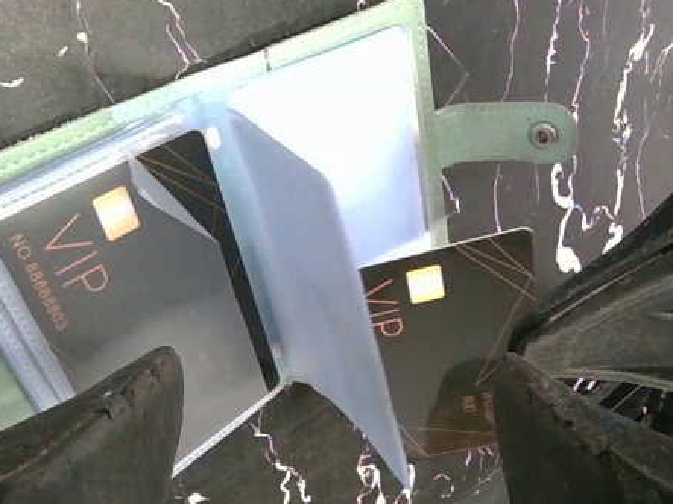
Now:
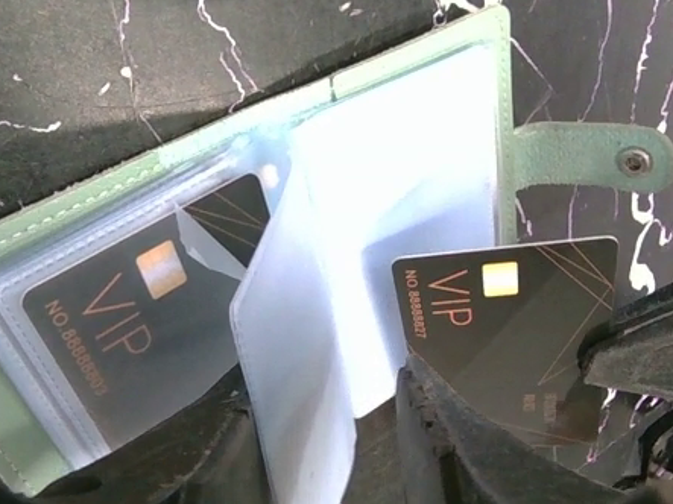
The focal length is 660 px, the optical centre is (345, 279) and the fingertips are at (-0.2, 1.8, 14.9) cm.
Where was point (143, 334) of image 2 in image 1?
[100, 273]
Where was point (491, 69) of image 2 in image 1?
[409, 50]
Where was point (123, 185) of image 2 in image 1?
[80, 138]
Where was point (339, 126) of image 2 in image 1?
[276, 91]
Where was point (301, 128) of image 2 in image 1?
[240, 92]
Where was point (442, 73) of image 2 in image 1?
[365, 50]
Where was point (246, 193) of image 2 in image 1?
[192, 148]
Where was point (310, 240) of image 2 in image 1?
[255, 192]
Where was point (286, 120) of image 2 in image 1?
[226, 86]
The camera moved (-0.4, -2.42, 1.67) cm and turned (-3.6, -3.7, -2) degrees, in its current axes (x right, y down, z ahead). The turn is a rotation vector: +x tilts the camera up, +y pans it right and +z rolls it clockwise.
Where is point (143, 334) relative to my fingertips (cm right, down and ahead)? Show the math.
Same point in image 1: (100, 273)
Lens distortion: small
Without the rotation = (100, 273) rotated by (3.6, 3.7, 2) degrees = (148, 224)
Parallax in y = 224 - 334 = -110 px
Pixels from centre = 224 - 279 = -55 px
Depth = (focal length * move down - pixels from centre * move ahead) / parallax = (660 * (-2.42) - (-55) * 1.67) / (-110) = (-1597.2 - (-91.85)) / (-110) = -1505.35 / (-110) = 13.7 cm
Right of the camera = (x - centre x) * depth / focal length = (143 - 345) * 13.7 / 660 = -4.2 cm
Down from the camera = (y - centre y) * depth / focal length = (334 - 279) * 13.7 / 660 = 1.1 cm
From the fingertips = (right, down, depth) - fingertips = (-4.2, 1.1, 13.7) - (-0.2, 1.8, 14.9) = (-4.0, -0.7, -1.2) cm
Would the fingertips close on that exact spot? maybe
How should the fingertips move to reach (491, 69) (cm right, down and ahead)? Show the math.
Same point in image 1: (409, 50)
Lens distortion: small
Without the rotation = (409, 50) rotated by (3.6, 3.7, 2) degrees = (463, 3)
Parallax in y = 3 - 69 = -66 px
Pixels from centre = 3 - 279 = -276 px
Depth = (focal length * move down - pixels from centre * move ahead) / parallax = (660 * (-2.42) - (-276) * 1.67) / (-66) = (-1597.2 - (-460.92)) / (-66) = -1136.28 / (-66) = 17.2 cm
Right of the camera = (x - centre x) * depth / focal length = (491 - 345) * 17.2 / 660 = 3.8 cm
Down from the camera = (y - centre y) * depth / focal length = (69 - 279) * 17.2 / 660 = -5.5 cm
From the fingertips = (right, down, depth) - fingertips = (3.8, -5.5, 17.2) - (-0.2, 1.8, 14.9) = (4.0, -7.3, 2.3) cm
Would the fingertips close on that exact spot? no
